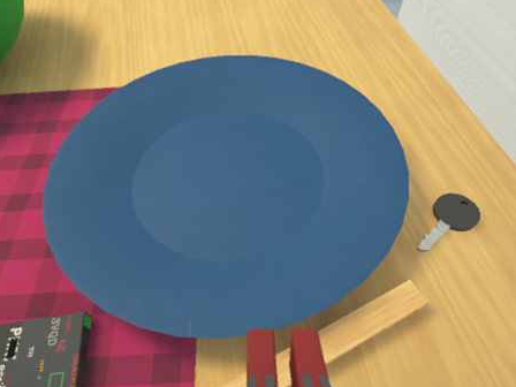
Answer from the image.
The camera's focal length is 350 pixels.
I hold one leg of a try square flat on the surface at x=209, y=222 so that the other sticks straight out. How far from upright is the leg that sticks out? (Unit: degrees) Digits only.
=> 0
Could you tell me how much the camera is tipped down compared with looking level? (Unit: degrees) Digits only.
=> 53
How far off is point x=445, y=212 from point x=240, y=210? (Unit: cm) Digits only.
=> 12.6
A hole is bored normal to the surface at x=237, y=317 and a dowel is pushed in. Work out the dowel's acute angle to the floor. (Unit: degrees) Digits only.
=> 69
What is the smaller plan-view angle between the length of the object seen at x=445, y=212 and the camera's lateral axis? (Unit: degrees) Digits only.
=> 60
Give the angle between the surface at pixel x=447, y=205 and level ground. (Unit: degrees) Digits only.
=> 0
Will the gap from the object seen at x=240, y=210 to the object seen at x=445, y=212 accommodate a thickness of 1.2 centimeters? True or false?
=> true
